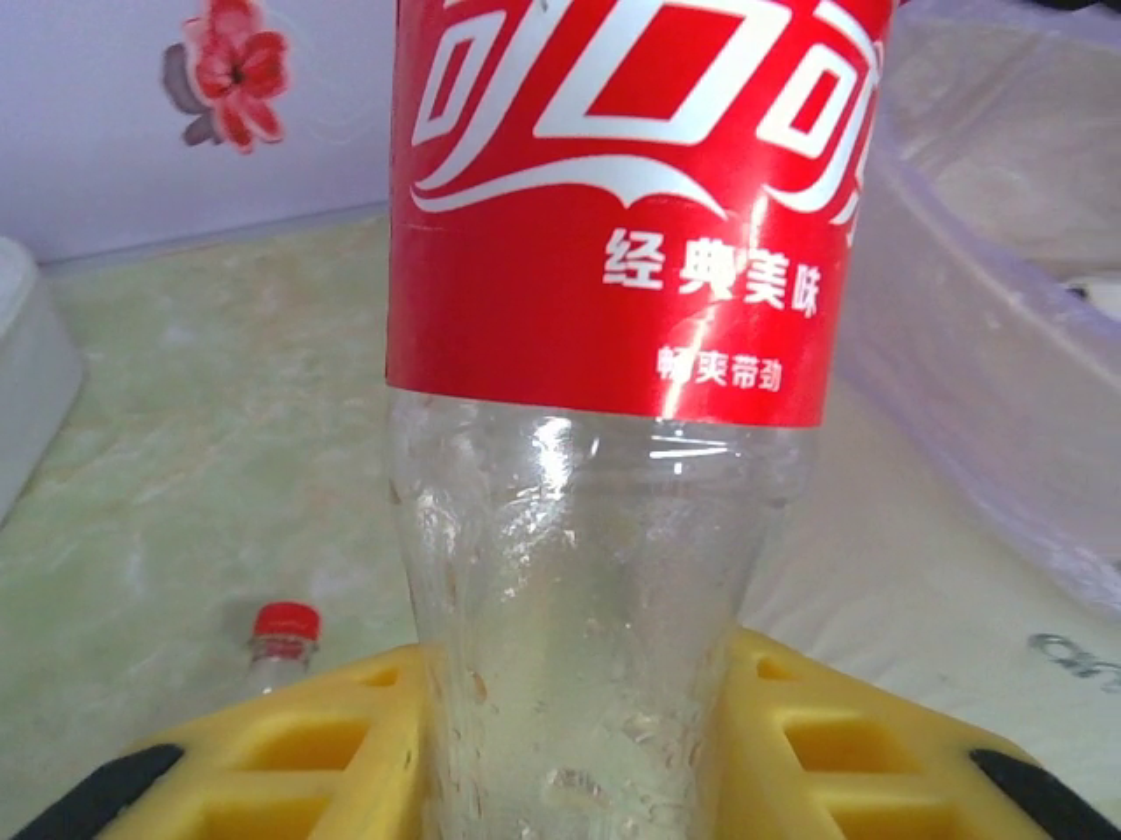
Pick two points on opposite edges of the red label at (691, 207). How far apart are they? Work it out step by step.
Physical size ≈ 5.4 cm
Endpoints: (394, 197), (856, 214)
Size in pixels = √((856 − 394)² + (214 − 197)²) = 462 px
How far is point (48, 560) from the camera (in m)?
0.360
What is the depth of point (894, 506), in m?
0.191
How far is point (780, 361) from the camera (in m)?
0.075
